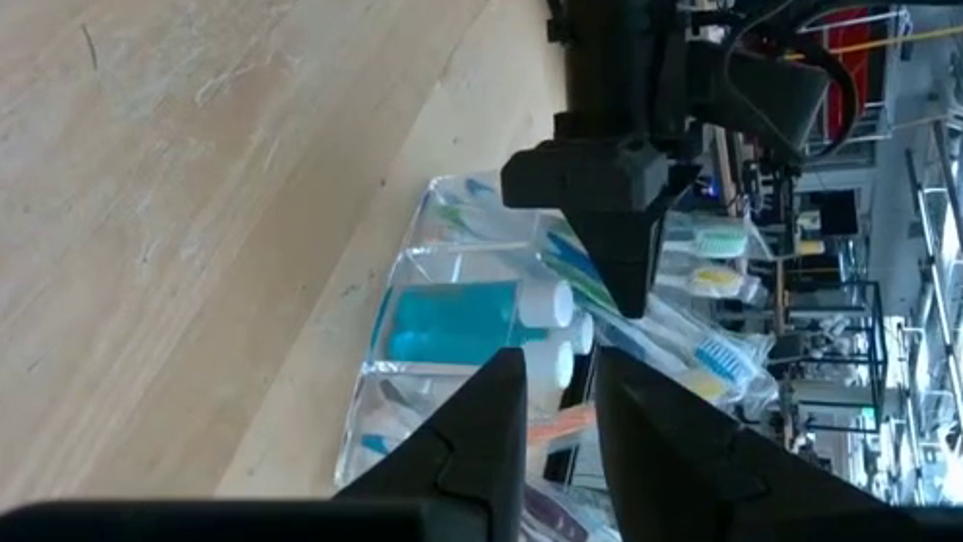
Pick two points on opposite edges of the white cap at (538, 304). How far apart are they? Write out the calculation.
Actual size: about 2.7 cm
Endpoints: (517, 304), (573, 304)
Size in the image = 573 - 517 = 56 px
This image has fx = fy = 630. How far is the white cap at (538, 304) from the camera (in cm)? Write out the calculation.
Depth = focal length * actual size / size in the image = 630 * 2.7 / 56 = 30.4 cm
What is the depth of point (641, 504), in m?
0.081
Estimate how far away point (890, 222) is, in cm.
424.7
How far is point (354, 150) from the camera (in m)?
0.311
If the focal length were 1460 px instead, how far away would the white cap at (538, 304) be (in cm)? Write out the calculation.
Depth = focal length * actual size / size in the image = 1460 * 2.7 / 56 = 70.4 cm
